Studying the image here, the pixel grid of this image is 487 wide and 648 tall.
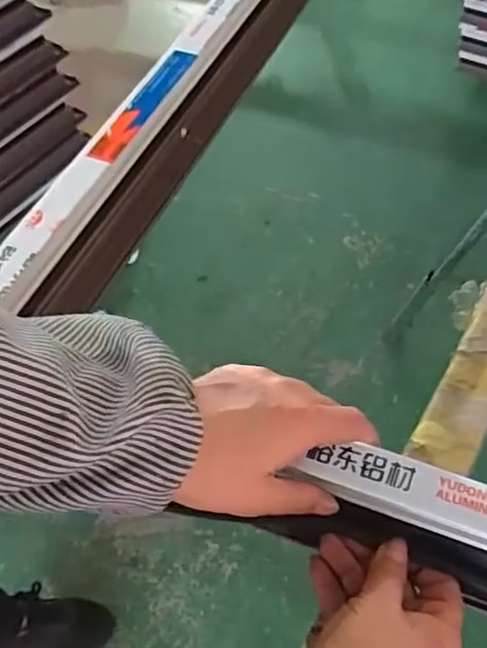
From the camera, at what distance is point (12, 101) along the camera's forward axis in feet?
4.721

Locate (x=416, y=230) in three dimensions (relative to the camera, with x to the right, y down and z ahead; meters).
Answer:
(0.446, -0.237, 1.588)

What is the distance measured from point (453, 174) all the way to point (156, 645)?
4.456 feet

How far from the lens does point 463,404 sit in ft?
1.389

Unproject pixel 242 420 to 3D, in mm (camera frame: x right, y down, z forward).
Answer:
(0, 49, 312)

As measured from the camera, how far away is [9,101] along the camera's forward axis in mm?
1438

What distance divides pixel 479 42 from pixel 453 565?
1.816m

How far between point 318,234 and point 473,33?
2.512 ft

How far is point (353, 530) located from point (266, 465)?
80mm

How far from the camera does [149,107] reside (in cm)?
55.1

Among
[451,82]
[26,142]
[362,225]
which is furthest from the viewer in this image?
[451,82]

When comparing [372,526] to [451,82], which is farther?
[451,82]

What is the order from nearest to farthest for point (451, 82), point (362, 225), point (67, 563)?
point (67, 563) < point (362, 225) < point (451, 82)

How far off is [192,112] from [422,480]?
41.8 centimetres

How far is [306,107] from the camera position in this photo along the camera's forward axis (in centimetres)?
201.6

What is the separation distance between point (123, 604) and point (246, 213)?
3.437 feet

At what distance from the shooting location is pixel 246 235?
1.702 meters

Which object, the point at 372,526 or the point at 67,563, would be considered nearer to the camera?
the point at 372,526

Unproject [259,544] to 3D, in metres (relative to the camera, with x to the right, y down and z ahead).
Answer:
(0.033, 0.430, 1.193)

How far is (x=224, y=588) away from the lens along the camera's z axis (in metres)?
1.130

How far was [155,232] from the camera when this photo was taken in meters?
1.739

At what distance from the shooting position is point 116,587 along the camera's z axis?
114.2cm

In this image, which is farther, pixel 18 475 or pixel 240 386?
pixel 240 386
